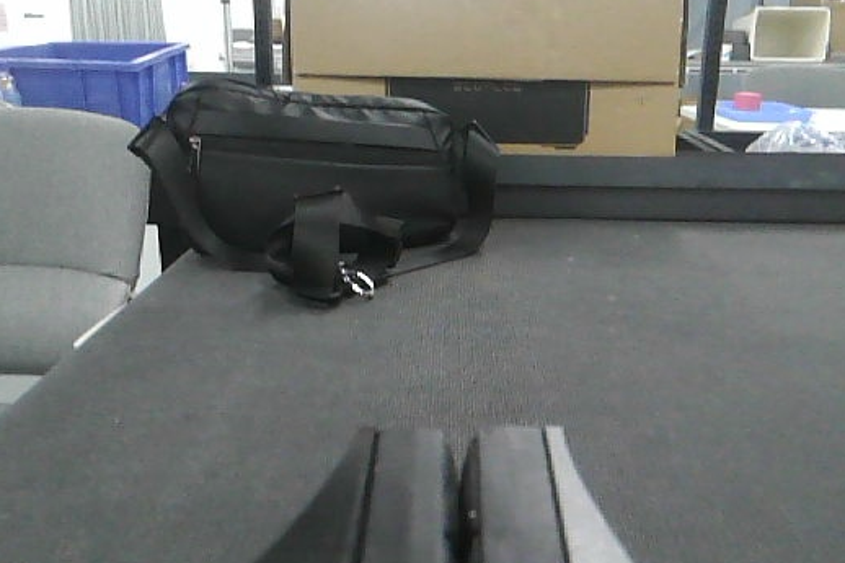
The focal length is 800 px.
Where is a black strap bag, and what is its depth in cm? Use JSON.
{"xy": [305, 221], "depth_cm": 66.8}
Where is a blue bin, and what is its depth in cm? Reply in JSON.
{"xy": [128, 82], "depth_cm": 143.7}
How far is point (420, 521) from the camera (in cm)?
8.6
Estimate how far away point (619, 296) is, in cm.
69.3
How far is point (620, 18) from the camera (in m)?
0.909
